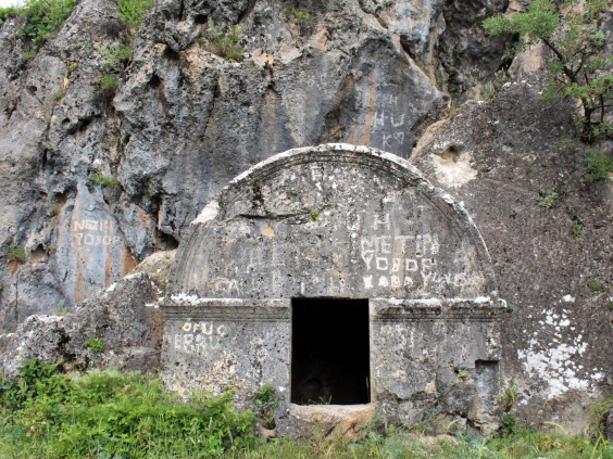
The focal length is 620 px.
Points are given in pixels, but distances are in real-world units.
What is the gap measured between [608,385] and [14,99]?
8390 millimetres

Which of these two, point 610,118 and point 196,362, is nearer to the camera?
point 196,362

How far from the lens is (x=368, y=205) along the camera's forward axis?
18.5 feet

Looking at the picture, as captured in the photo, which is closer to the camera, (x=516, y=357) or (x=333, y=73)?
(x=516, y=357)

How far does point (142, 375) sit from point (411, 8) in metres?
5.66

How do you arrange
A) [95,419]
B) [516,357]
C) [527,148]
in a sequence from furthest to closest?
[527,148], [516,357], [95,419]

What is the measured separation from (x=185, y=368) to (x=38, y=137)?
15.1 feet

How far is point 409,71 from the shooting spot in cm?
780

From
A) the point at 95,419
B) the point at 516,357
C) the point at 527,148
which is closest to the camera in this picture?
the point at 95,419

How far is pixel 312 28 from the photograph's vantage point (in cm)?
773

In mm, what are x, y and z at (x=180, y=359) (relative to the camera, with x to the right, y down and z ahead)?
(-1119, 1164, 5532)

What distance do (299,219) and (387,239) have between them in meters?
0.83

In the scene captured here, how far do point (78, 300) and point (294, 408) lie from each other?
3971 millimetres

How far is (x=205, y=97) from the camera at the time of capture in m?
7.52

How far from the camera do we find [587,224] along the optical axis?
6741mm

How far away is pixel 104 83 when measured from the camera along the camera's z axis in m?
8.33

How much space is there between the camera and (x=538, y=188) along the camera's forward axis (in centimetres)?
699

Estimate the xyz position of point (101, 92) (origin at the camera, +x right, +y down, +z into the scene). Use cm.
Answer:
(-278, -186, 845)

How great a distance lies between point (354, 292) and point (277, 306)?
0.70 m

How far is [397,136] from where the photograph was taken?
25.7 feet

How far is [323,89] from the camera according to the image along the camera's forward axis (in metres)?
7.51

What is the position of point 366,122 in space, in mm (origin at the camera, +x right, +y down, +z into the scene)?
(764, -1361, 7766)

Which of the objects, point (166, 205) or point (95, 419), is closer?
point (95, 419)
